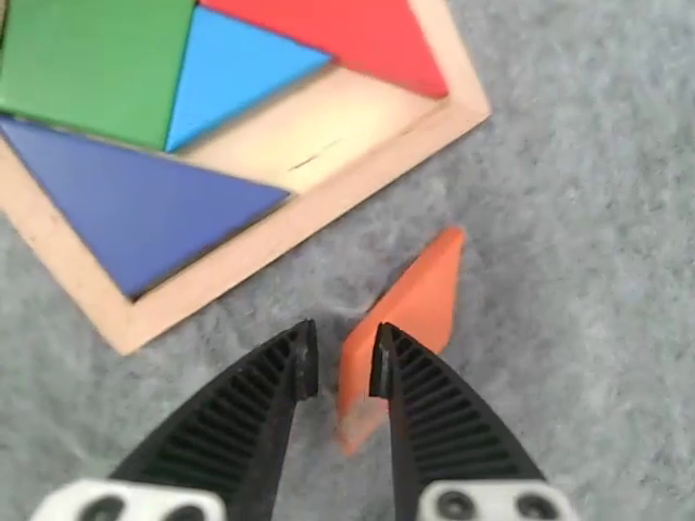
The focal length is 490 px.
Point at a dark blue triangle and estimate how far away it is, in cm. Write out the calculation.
Location: (148, 212)
Opposite edges: (112, 277), (145, 154)
Apparent size = √((145 - 112)² + (277 - 154)²) = 127 px
Real size ≈ 3.1 cm
Depth = focal length × real size / apparent size = 490 × 3.1 / 127 = 12.0 cm
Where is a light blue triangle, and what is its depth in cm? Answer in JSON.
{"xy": [237, 64], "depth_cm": 12.2}
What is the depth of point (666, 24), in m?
0.17
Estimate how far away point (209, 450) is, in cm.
8.4
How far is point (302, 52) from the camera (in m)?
0.13
